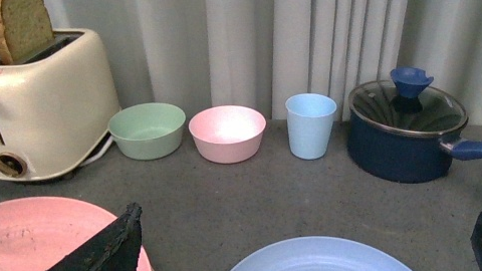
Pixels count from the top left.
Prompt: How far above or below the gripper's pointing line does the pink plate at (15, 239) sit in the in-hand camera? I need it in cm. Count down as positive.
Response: 23.5

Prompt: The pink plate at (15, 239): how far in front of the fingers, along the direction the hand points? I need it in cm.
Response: 22.7

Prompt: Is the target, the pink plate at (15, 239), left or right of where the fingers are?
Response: left

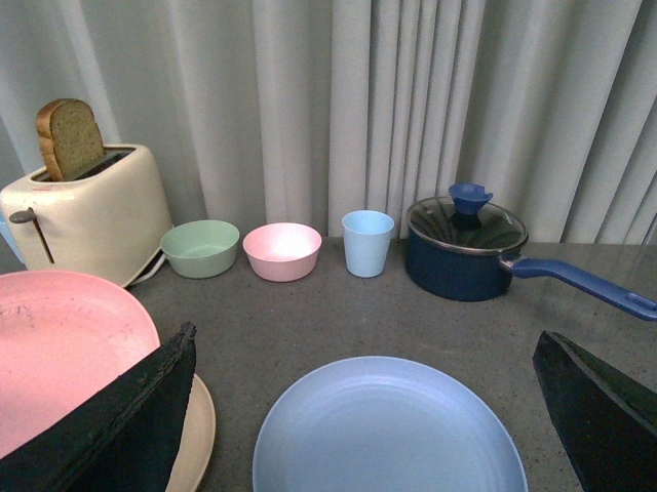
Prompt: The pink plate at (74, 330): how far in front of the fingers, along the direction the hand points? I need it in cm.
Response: 18.0

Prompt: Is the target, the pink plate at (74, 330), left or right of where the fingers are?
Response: left

